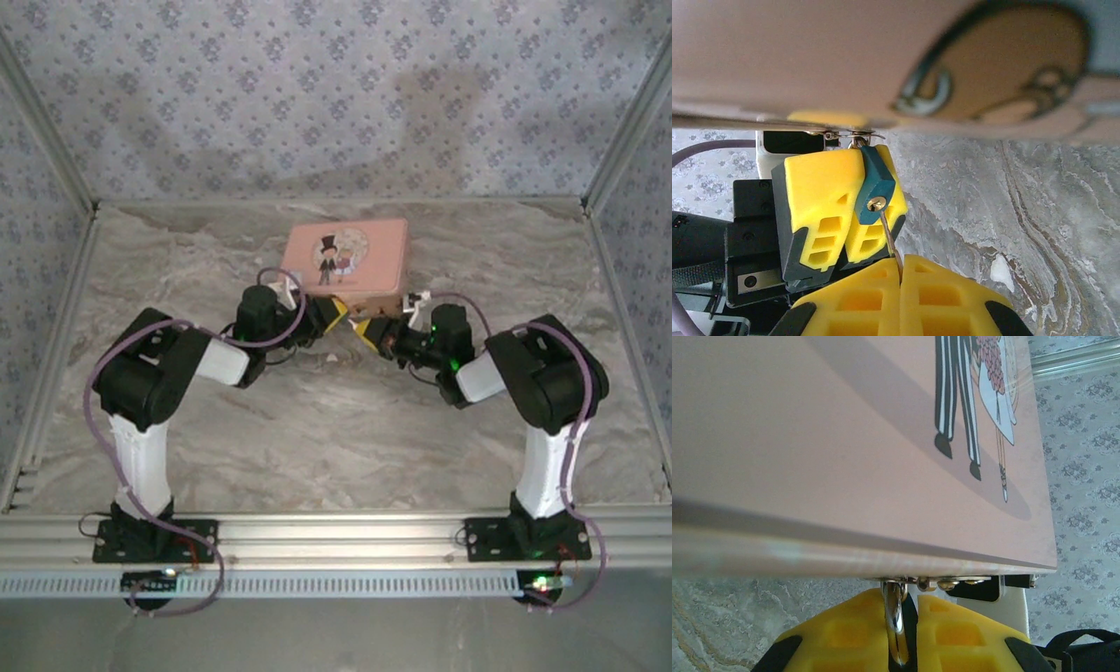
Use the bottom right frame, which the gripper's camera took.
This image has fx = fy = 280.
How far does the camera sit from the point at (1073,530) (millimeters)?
611 mm
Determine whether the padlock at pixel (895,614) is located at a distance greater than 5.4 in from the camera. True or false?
false
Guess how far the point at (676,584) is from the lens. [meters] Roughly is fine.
0.10 m
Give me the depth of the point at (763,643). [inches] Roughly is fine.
5 in
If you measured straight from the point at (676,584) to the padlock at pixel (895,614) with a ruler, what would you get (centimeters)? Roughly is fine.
9 cm
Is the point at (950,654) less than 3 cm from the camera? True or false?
false
